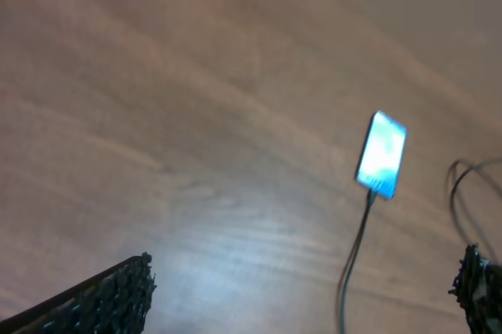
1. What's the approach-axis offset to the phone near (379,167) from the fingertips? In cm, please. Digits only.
39.3
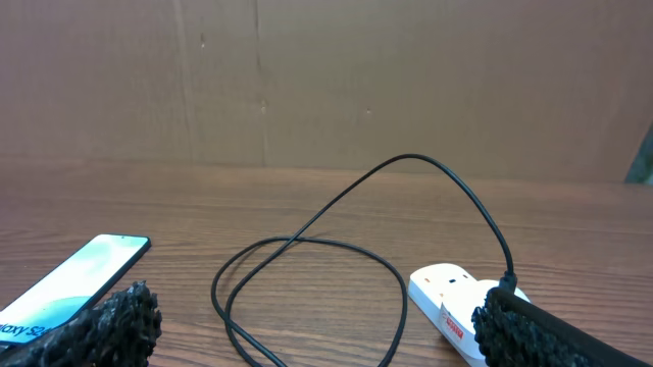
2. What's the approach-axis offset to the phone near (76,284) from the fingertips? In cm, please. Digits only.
19.4
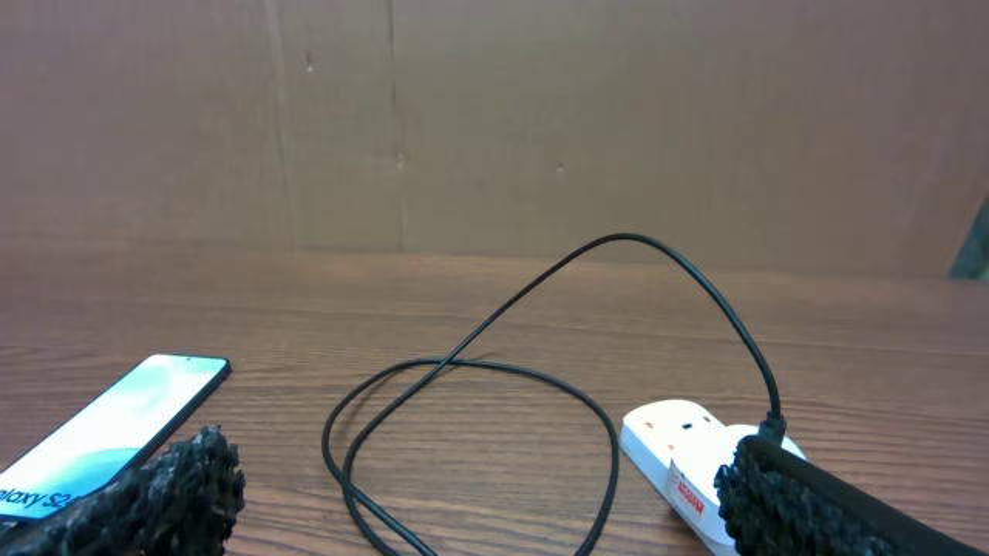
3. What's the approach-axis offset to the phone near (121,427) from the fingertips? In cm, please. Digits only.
19.8
